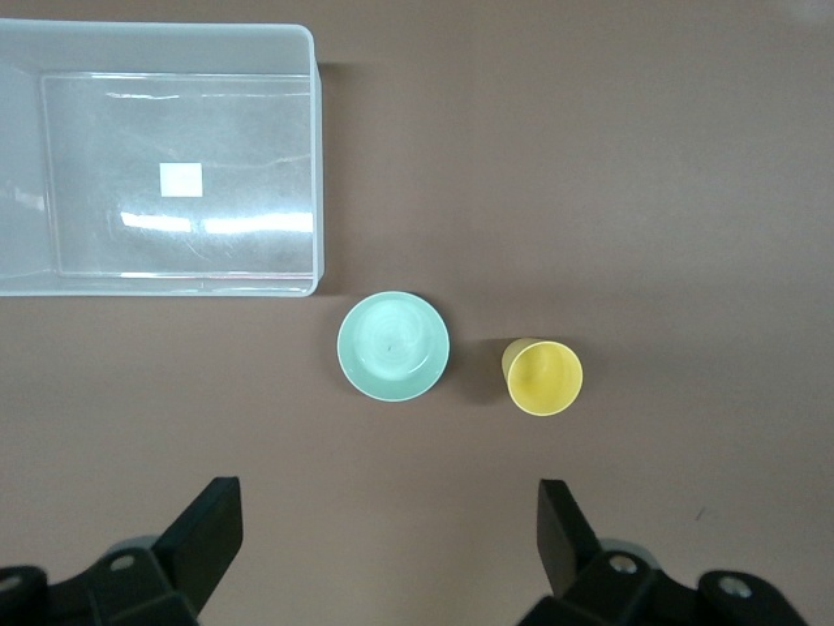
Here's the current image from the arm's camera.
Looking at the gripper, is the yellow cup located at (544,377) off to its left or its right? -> From what I can see, right.
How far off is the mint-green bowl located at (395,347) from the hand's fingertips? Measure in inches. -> 16.5 inches.
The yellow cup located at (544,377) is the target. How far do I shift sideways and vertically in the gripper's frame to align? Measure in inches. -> You'd move 5.9 inches to the right and 1.6 inches down.
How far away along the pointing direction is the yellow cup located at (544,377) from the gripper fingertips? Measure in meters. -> The yellow cup located at (544,377): 0.406 meters.
